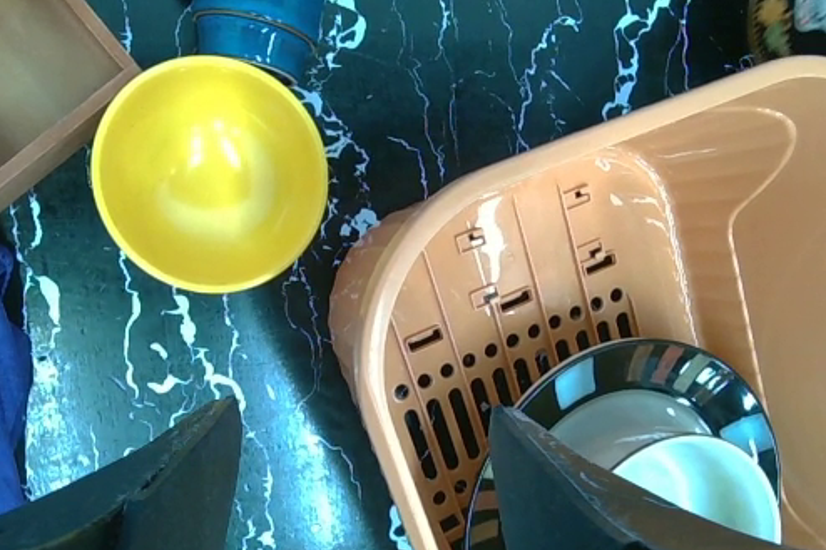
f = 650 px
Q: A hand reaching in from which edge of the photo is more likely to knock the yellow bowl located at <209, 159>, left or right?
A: left
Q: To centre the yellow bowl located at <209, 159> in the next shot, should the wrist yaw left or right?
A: left
